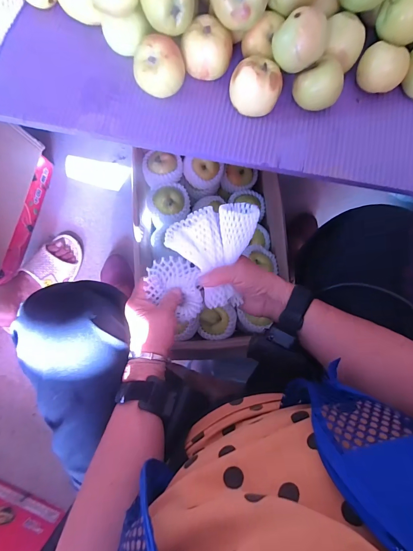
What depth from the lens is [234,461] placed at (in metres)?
0.242

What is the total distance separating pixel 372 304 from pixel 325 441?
0.218 m

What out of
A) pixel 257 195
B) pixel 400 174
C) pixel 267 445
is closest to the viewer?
pixel 267 445

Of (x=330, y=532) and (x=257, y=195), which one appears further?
(x=257, y=195)

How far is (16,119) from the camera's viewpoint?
1.314 feet

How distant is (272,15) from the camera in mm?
354

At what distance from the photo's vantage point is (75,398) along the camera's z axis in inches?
13.03

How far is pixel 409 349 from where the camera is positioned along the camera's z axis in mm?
310

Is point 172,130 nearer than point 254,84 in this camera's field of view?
No

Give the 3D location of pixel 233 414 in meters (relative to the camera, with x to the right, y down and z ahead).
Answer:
(0.031, 0.156, 0.336)

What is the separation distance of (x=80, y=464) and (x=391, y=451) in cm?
31.5

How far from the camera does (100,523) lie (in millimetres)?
262

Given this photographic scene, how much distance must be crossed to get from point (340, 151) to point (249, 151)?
119mm

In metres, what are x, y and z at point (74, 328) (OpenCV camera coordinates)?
(-0.152, 0.061, 0.344)

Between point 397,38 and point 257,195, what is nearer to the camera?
point 397,38

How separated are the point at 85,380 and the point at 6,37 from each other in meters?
0.476

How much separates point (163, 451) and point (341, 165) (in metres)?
0.411

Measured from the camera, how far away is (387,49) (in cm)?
35.5

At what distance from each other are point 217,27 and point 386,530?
47.9 cm

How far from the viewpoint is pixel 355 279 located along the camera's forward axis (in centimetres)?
38.7

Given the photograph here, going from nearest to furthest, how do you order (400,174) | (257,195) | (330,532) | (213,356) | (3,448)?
(330,532) → (400,174) → (213,356) → (257,195) → (3,448)

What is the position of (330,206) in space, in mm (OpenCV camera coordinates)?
(339, -187, 815)

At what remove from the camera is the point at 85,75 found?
40.9 centimetres
